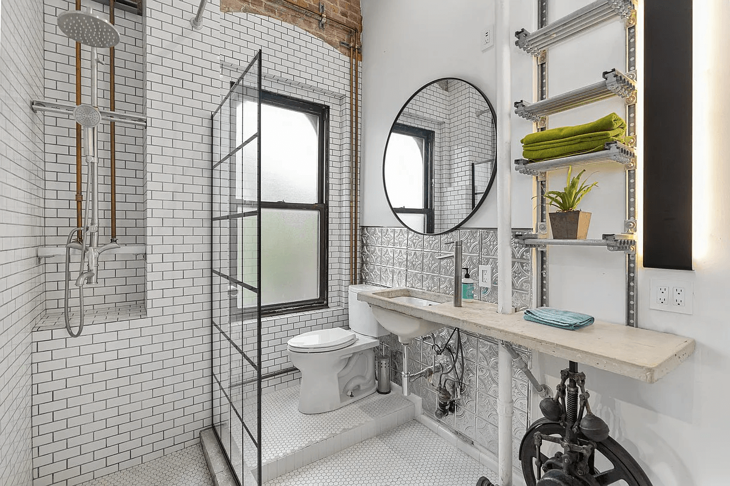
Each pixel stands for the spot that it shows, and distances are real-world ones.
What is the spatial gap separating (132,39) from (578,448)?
10.5 ft

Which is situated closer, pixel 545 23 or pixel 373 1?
pixel 545 23

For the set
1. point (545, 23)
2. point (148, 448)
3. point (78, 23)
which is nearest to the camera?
point (78, 23)

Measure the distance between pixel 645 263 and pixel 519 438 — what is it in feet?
3.54

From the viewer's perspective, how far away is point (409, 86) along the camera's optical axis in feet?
8.22

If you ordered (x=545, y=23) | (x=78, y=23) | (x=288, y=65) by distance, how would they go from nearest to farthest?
(x=78, y=23)
(x=545, y=23)
(x=288, y=65)

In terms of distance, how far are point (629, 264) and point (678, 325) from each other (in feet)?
0.87

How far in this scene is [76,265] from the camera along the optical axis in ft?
6.68

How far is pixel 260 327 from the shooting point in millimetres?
1528

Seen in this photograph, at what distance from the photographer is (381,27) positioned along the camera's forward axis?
279 centimetres

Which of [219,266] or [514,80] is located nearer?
[514,80]

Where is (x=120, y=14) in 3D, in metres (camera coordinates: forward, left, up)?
(2.16, 1.53, 1.43)

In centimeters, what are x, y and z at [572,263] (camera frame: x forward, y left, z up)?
(158, -95, -10)

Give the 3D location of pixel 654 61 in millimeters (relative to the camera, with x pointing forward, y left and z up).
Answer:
(1309, -1098, 688)

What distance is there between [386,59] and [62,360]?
2.86 meters

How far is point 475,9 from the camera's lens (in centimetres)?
201

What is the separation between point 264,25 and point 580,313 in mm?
2753

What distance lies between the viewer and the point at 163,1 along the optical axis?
209 cm

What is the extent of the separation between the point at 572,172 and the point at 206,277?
2.17 meters

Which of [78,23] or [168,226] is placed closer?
[78,23]

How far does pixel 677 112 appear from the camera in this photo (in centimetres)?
125

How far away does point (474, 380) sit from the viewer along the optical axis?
6.64ft

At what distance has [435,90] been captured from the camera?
2.28 m
